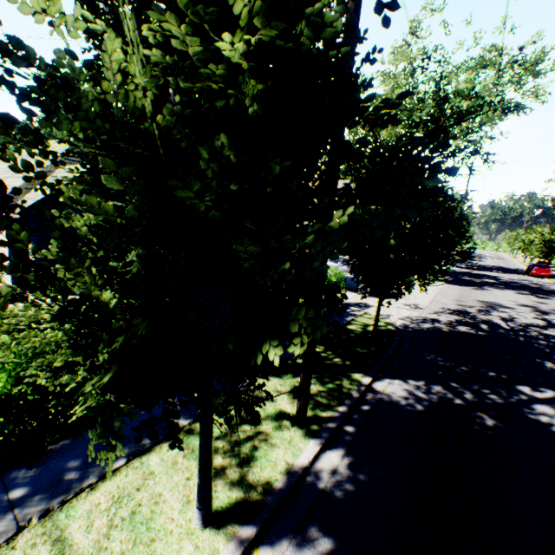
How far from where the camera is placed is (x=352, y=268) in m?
8.79

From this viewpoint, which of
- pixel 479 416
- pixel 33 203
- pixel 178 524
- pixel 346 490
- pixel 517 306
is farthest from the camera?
pixel 517 306

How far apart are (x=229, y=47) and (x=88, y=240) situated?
53.9 inches

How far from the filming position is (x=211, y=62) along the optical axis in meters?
1.67

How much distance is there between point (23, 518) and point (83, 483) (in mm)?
620

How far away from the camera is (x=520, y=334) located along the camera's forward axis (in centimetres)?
1215

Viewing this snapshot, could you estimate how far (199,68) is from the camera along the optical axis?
2041mm

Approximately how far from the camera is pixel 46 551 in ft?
10.0

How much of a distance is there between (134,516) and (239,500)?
4.31 feet

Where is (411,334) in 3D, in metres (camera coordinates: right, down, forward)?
(5.24, 2.22, 10.85)

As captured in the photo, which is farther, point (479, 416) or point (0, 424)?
point (479, 416)

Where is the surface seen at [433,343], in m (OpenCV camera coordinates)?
(5.68, 2.42, 10.13)

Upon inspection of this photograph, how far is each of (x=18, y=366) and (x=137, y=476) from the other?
2.26 meters

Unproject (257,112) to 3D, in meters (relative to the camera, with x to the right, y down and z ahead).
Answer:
(-0.11, -0.94, 1.58)

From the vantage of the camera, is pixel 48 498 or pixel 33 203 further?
pixel 33 203

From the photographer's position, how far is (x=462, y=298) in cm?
1800

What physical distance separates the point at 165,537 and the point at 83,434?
238 centimetres

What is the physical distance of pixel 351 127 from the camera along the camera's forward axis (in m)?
1.90

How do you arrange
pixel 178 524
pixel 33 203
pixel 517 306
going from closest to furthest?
1. pixel 178 524
2. pixel 33 203
3. pixel 517 306

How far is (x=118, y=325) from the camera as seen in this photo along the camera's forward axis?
1.81 meters

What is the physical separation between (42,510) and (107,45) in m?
5.01

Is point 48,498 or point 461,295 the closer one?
point 48,498

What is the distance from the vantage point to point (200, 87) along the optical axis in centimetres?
154
